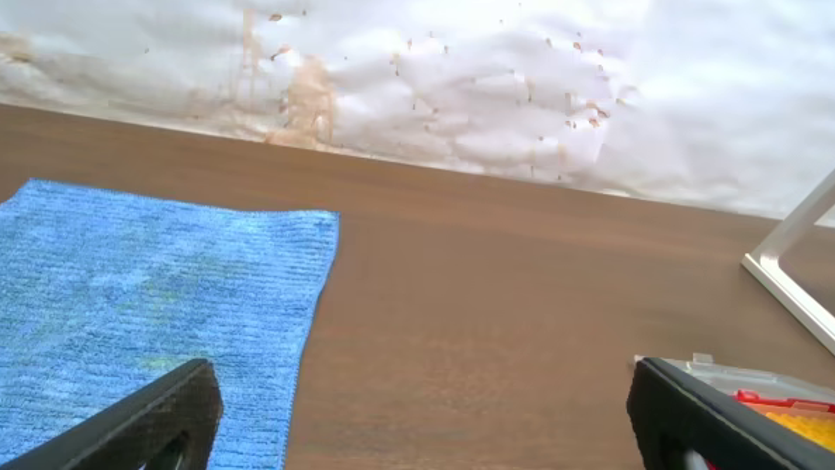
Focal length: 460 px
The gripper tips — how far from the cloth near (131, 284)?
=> ~12.8 in
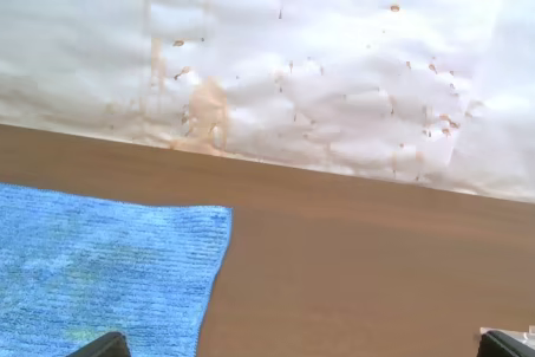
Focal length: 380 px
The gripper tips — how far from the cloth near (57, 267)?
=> ~12.9 in
